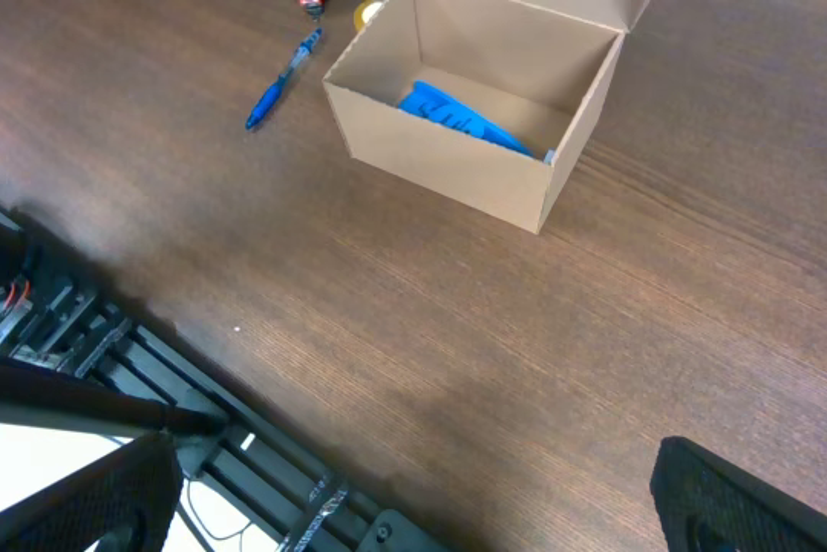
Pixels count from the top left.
Query: Could you estimate how far the box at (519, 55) is from the camera, in inches? Digits only.
Result: 17.5
Query: With depth held fixed, what translation aligns the gripper with the box, in inches? Digits only. Positive means left and up.
Result: -3.5, 2.6
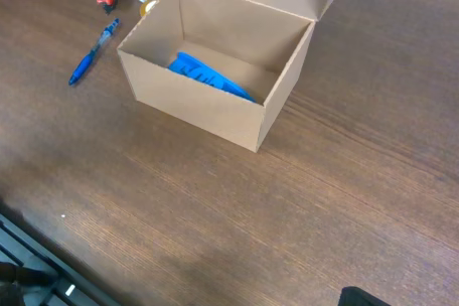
Query: Could you estimate how far the box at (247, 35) is from the camera, in inches? Digits only.
Result: 17.6
Query: With depth held fixed, what translation aligns the gripper with the box, in inches? Digits only. Count left and up as positive.
Result: -3.4, 2.6
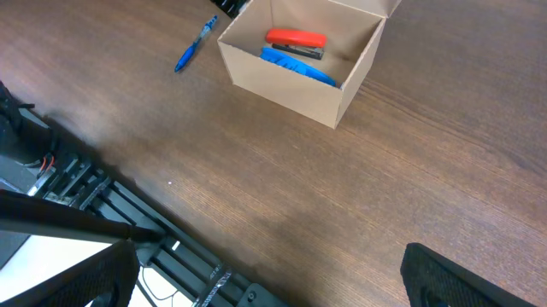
Query: Could you estimate how far the box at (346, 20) is from the camera, in inches? Digits only.
Result: 16.1
Query: With depth held fixed, what translation aligns the gripper with the box, in inches? Digits only. Use signs: + is left and up.
Result: -4.3, 3.2
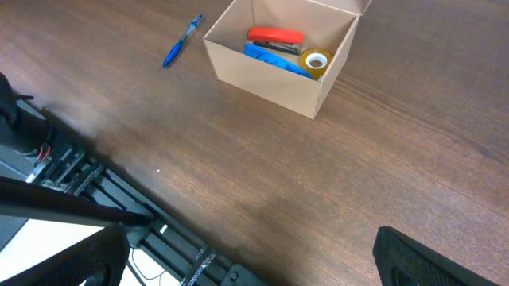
Query: Could you estimate how far the yellow tape roll is from the camera, in inches? Digits only.
Result: 18.0
Query: With depth held fixed, what translation aligns the gripper with the box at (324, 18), in inches? Digits only. Count left and up as positive.
Result: -4.4, 3.2
